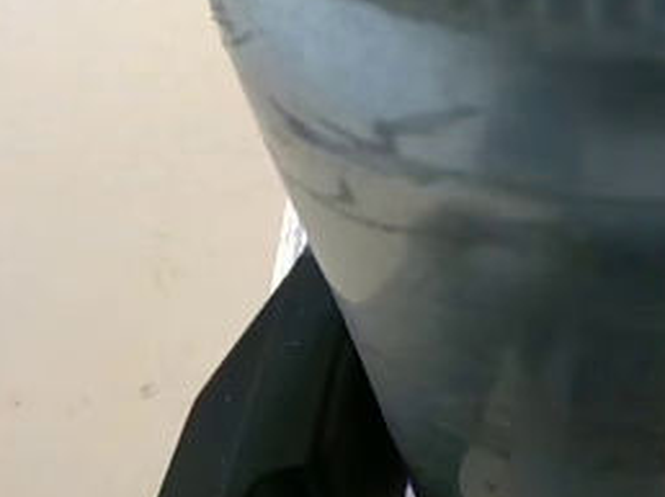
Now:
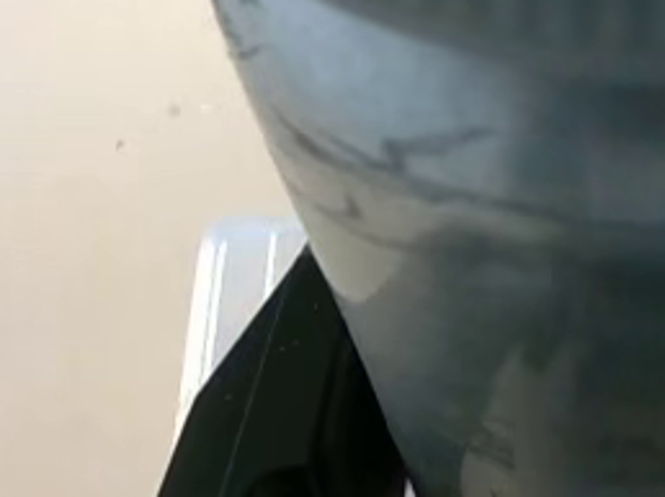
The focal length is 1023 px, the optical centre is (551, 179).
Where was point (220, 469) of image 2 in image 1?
on the gripper
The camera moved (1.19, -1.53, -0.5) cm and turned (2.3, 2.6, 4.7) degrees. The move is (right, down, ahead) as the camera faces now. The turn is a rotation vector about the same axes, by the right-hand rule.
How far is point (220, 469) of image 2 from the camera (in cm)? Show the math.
In image 1: it moves with the camera, so can't triangulate
Depth ≈ 8.2 cm
